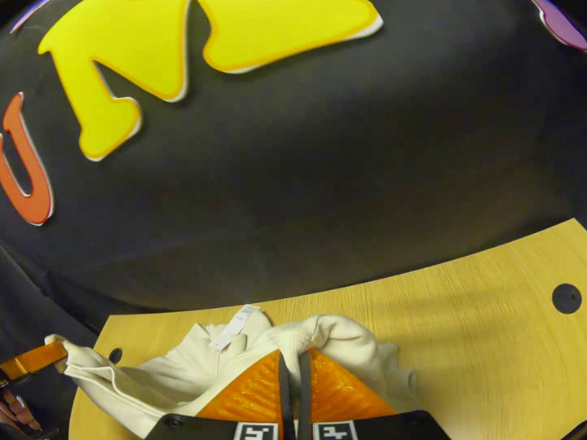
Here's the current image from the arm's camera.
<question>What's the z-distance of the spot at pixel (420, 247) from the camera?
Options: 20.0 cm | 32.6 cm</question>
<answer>32.6 cm</answer>
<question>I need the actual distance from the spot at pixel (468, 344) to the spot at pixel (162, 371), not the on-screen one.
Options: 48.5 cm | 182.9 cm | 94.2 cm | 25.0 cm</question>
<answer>48.5 cm</answer>
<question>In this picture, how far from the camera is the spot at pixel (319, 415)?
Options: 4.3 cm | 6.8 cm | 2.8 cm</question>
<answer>6.8 cm</answer>
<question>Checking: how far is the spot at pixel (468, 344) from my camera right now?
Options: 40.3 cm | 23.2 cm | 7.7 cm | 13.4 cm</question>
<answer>23.2 cm</answer>
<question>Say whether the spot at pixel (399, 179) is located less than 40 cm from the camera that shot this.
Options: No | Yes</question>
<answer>Yes</answer>
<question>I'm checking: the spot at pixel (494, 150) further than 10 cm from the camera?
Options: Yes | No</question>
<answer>Yes</answer>
